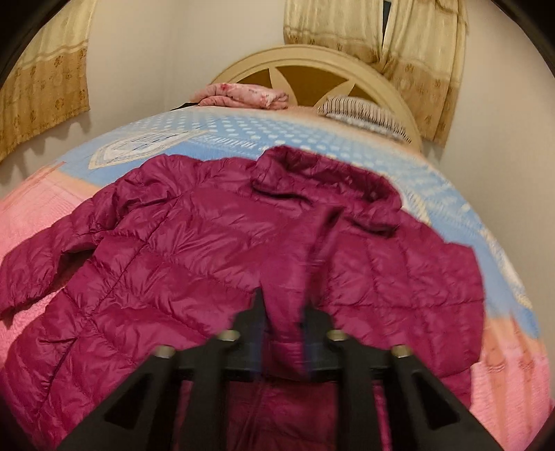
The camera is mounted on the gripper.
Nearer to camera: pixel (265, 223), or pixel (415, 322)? Pixel (415, 322)
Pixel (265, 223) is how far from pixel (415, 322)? 181 millimeters
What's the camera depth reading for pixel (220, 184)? 274 millimeters
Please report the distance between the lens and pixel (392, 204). 263 millimeters
